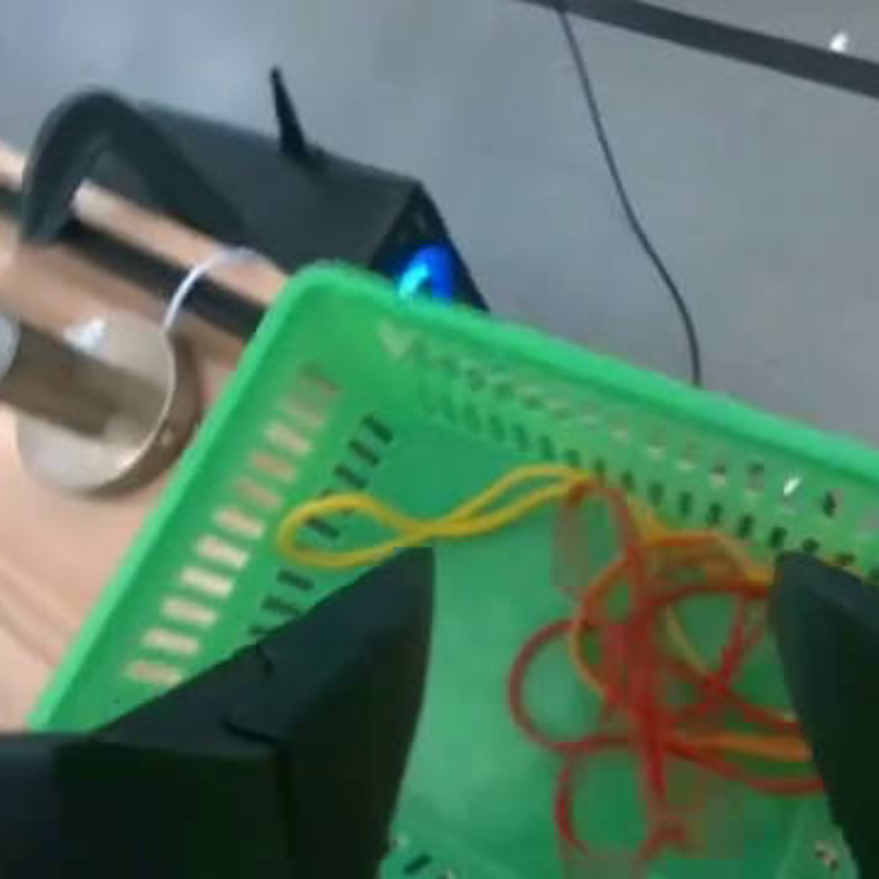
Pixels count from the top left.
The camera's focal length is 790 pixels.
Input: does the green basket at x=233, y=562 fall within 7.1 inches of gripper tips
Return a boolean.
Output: true
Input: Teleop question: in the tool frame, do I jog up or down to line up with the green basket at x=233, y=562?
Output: down
